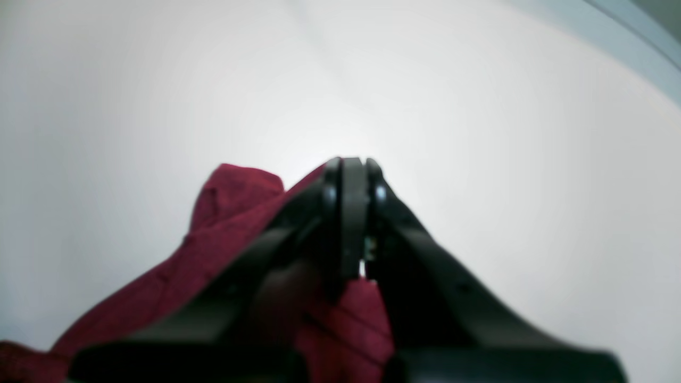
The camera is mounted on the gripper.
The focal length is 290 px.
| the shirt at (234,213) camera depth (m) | 0.174 |
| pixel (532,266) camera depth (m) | 0.195 |
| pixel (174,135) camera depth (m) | 0.190 |
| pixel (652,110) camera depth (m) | 0.265 |
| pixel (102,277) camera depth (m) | 0.157 |
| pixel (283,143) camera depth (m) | 0.200 |
